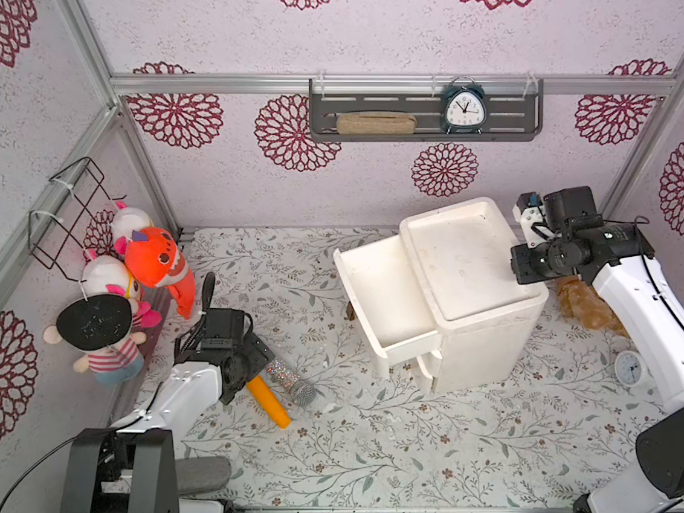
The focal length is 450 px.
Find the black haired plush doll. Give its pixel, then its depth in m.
(98, 324), 0.777 m
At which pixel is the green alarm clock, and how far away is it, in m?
(464, 107), 0.915 m
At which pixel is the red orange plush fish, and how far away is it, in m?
(154, 259), 0.911 m
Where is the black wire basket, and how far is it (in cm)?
(60, 236), 77.3 cm
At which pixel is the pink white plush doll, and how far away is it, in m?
(110, 275), 0.874 m
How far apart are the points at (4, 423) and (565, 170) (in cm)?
126.3
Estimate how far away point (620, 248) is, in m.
0.55
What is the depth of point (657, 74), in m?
0.96
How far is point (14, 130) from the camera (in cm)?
71.3
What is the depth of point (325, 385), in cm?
94.7
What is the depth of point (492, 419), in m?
0.90
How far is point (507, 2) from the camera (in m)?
0.84
